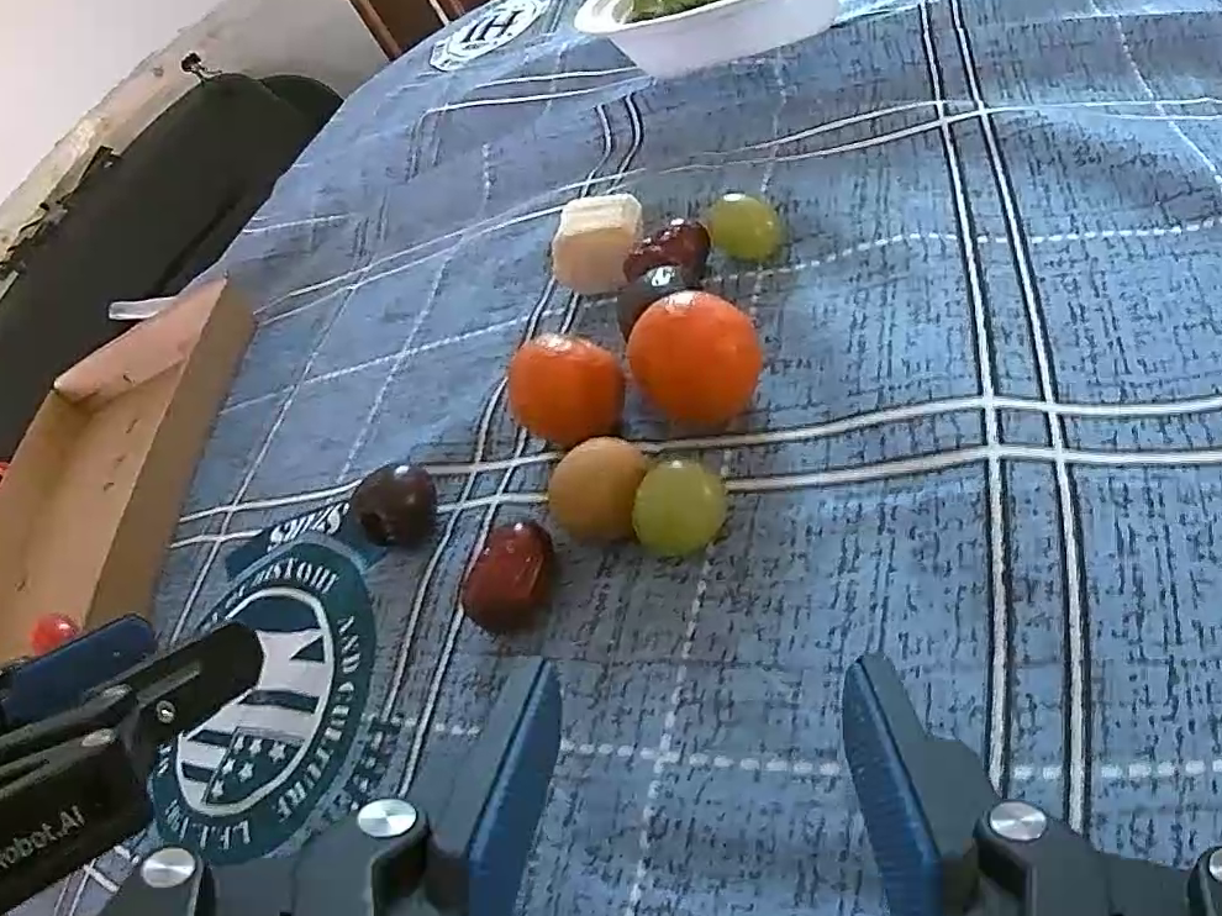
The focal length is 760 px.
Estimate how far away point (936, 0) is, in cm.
29.7
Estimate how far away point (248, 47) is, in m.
1.174
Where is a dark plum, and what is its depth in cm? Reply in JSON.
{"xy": [395, 504], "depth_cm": 21.0}
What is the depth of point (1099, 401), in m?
0.162
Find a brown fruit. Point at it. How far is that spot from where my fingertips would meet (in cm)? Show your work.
Where the fingertips would meet: pixel (703, 697), depth ≈ 12.9 cm
Brown fruit: pixel (596, 488), depth ≈ 18.2 cm
Ahead = object depth - fingertip depth = 18.2 - 12.9 = 5.3 cm
Right of the fingertips ≈ -2.5 cm
Down from the fingertips ≈ -3.6 cm
Straight-line distance = sqrt(ahead^2 + right^2 + down^2) = sqrt(5.3^2 + (-2.5)^2 + (-3.6)^2) = 6.9 cm
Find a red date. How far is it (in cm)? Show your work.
Location: (506, 574)
Edge pixels: (486, 629), (539, 523)
Span in the image = sqrt((539 - 486)^2 + (629 - 523)^2) = 119 px
Real span ≈ 3.0 cm
Depth = focal length * real span / span in the image = 760 * 3.0 / 119 = 19.2 cm
